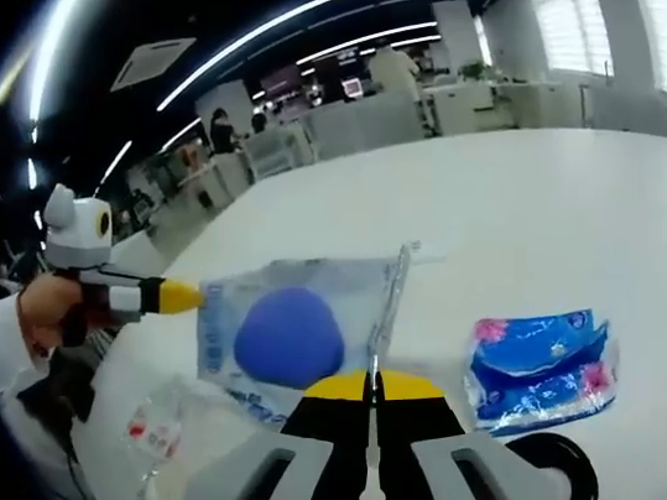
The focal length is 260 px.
Q1. What depth does the camera see the point at column 483, row 230 at?
A1. 32.5 centimeters

Q2. From where this photo was taken, how far away is the blue tissue pack at column 538, row 366?
A2. 13.9 centimeters

Q3. Do you think the point at column 227, row 353 or the point at column 421, row 266 is closer to the camera?
A3. the point at column 227, row 353

Q4. Estimate the distance from the camera to the point at column 537, row 178.
A4. 37.7 centimeters

